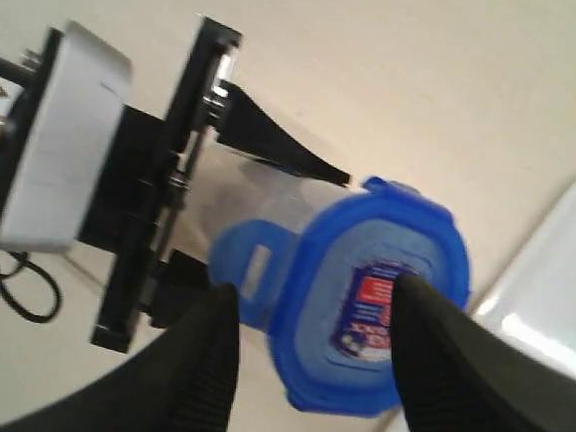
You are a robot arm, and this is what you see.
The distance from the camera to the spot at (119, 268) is 0.22 metres.
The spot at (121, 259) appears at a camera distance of 0.22 metres.
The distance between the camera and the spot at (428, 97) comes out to 0.33 metres.
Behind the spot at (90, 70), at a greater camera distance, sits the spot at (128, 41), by 0.20 metres.
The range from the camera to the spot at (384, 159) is 0.33 metres.
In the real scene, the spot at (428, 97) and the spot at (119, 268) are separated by 0.23 metres, point to point.
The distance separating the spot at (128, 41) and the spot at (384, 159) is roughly 0.21 metres.
